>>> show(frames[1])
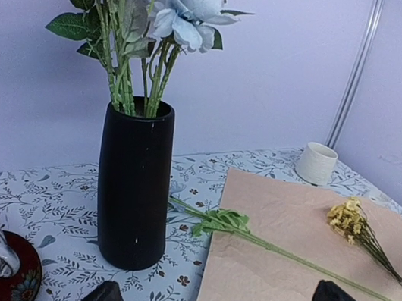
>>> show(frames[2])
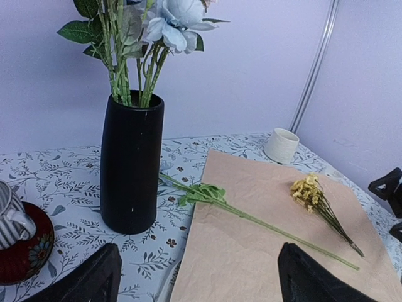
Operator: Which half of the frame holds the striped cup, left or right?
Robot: left
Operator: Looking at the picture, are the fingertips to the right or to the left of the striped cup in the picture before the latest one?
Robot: right
